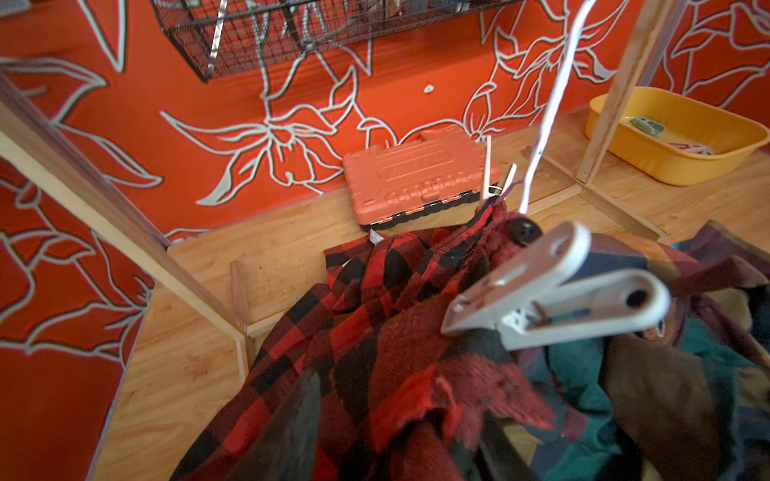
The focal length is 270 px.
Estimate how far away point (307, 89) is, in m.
0.487
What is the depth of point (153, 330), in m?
0.416
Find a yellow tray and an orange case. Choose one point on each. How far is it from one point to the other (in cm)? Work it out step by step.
Yellow tray: pixel (696, 122), depth ≈ 51.6 cm
Orange case: pixel (413, 179), depth ≈ 48.5 cm
Difference across the image ≈ 55.6 cm
Depth difference = 51.6 − 48.5 = 3.1 cm
Total distance = √(difference across the image² + depth difference²) = √(55.6² + 3.1²) = 55.7 cm
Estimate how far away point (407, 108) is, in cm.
56.7
